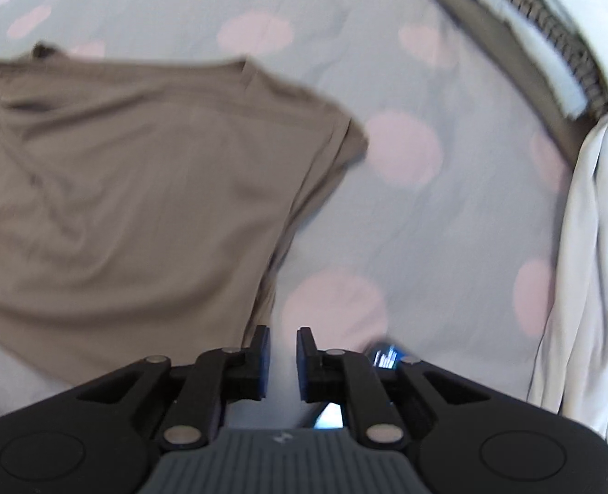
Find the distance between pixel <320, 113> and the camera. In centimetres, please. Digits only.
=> 25.2
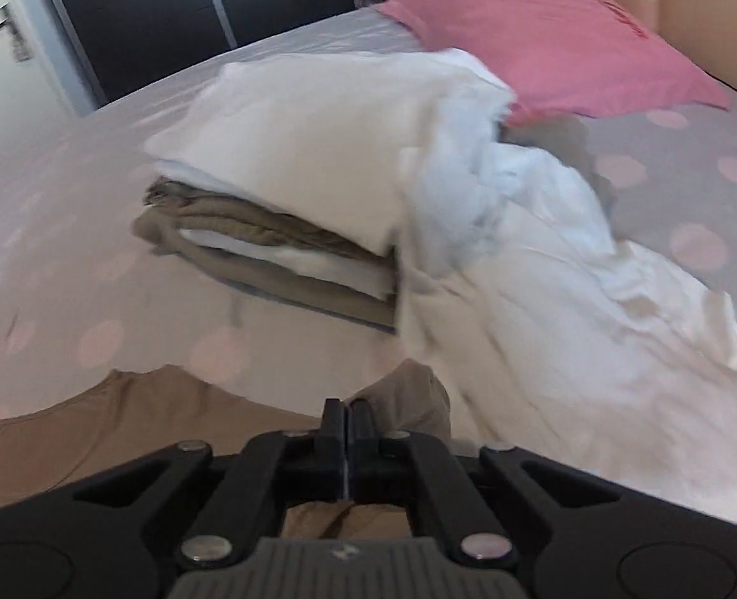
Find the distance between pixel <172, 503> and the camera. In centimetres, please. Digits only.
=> 6.8
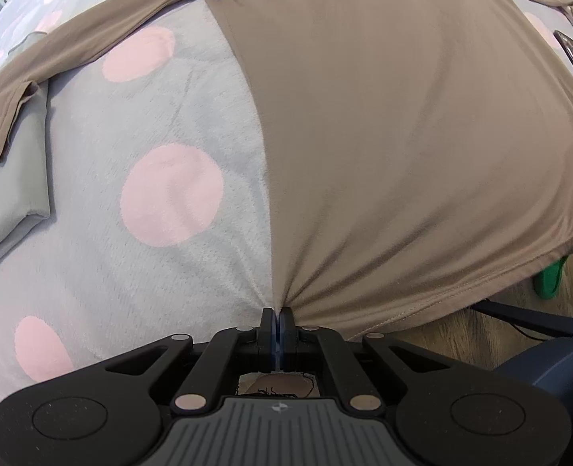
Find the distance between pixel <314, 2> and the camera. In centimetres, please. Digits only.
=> 20.5
